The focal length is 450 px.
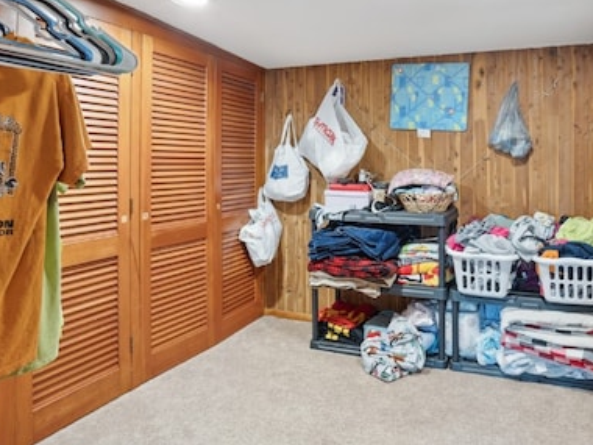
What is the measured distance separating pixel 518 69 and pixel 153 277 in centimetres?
261

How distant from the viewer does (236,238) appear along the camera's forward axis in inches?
134

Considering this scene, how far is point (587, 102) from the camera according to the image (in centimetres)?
261

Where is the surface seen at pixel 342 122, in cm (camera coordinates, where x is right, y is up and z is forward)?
(34, 73, 322)

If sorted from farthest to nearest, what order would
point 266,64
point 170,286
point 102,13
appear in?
point 266,64
point 170,286
point 102,13

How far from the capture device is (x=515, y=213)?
2.88 m

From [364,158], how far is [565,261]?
1571 mm

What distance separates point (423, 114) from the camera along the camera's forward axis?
10.1 feet

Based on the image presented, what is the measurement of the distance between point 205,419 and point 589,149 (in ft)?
8.82

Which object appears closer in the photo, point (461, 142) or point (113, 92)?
point (113, 92)

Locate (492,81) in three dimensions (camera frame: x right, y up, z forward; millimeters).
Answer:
(1329, 952, 2848)

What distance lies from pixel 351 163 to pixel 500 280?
126cm

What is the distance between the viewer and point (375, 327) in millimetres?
2966

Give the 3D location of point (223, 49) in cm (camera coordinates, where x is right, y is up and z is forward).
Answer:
(-48, 117, 305)

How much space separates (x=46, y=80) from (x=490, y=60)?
2664 mm

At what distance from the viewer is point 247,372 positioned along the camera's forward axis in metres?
2.78

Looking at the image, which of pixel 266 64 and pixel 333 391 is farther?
pixel 266 64

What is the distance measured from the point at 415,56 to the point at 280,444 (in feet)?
8.18

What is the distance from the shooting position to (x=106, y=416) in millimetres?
2389

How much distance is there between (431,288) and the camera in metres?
2.72

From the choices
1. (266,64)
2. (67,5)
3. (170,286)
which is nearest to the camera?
(67,5)

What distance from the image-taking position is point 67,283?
2257 mm

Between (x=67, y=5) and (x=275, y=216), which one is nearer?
(x=67, y=5)
